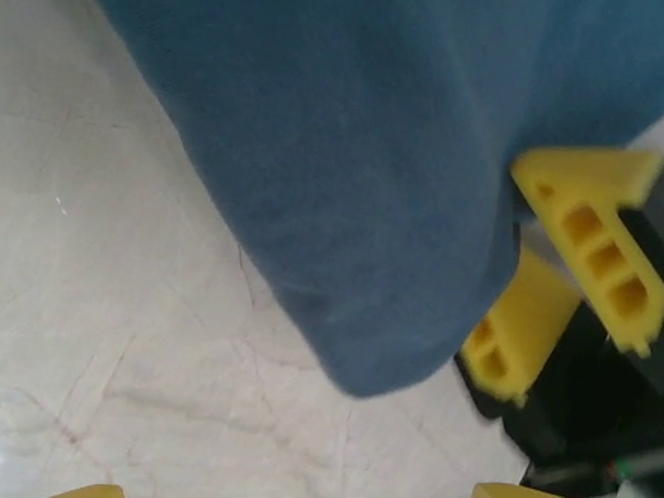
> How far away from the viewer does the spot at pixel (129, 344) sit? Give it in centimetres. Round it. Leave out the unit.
16
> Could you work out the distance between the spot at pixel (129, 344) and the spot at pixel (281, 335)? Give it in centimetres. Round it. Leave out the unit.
5
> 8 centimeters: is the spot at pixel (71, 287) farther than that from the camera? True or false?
True
